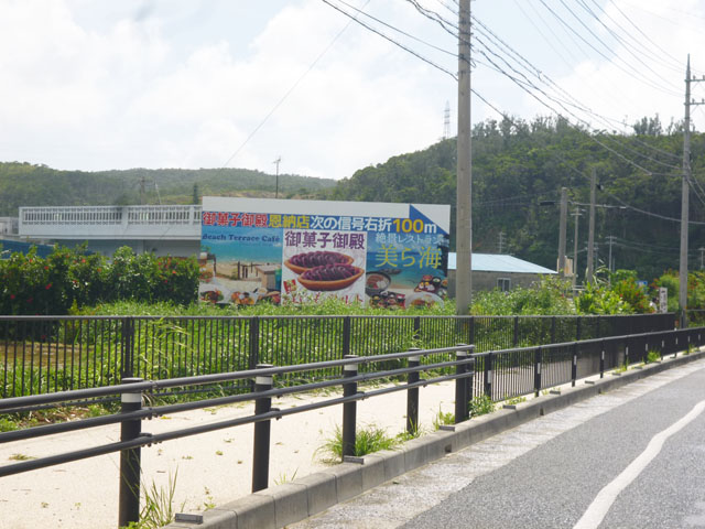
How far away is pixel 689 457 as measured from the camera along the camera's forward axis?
9.14 m

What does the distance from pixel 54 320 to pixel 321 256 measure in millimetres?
28164

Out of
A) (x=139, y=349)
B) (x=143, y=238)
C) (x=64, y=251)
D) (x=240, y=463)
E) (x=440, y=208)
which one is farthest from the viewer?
(x=143, y=238)

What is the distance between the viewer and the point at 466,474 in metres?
8.19

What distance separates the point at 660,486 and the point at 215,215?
104ft

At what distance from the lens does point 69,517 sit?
5781mm

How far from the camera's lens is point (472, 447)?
9.73m

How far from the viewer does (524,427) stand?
11.7 m

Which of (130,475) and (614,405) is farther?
(614,405)

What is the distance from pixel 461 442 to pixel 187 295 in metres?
18.2

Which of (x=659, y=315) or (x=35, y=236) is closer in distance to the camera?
(x=659, y=315)

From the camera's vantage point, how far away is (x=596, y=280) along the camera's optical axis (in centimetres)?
3272

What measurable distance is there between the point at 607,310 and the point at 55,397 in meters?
25.3

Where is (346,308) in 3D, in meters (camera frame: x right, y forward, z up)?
(-0.15, 20.00, -1.06)

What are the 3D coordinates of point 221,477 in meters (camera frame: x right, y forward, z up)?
(-1.15, 7.22, -1.88)

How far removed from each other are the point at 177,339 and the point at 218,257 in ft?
87.2

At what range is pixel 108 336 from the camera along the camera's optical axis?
9781 mm

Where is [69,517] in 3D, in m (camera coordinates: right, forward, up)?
(-2.00, 5.78, -1.79)

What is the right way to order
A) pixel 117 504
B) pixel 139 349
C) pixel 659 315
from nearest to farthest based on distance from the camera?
pixel 117 504, pixel 139 349, pixel 659 315

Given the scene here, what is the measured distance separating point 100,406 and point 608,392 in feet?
35.5

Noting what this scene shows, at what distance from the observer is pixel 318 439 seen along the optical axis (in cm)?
938

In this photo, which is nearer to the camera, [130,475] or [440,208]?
[130,475]

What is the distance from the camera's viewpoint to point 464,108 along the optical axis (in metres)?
18.9
